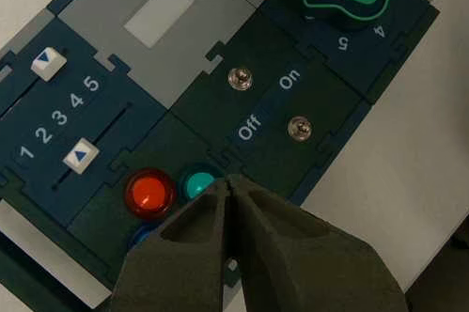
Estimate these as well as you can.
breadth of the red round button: 30mm
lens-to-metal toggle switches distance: 284mm
